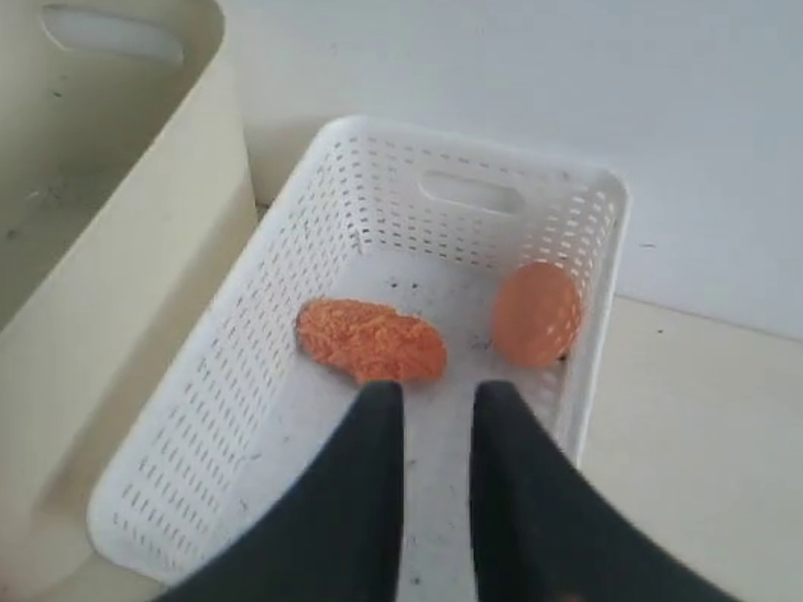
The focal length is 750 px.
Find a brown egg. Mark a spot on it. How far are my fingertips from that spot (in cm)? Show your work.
Where the fingertips would meet: pixel (443, 438), depth ≈ 12.0 cm
Brown egg: pixel (536, 317), depth ≈ 34.2 cm
Forward = object depth - fingertip depth = 34.2 - 12.0 = 22.2 cm
Right of the fingertips ≈ 4.5 cm
Down from the fingertips ≈ 0.7 cm
Straight-line distance = sqrt(forward^2 + right^2 + down^2) = sqrt(22.2^2 + 4.5^2 + 0.7^2) = 22.7 cm
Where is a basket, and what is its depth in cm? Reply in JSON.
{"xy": [412, 219], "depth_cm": 38.9}
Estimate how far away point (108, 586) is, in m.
0.305
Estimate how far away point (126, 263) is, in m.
0.268
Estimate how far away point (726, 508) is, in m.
0.325
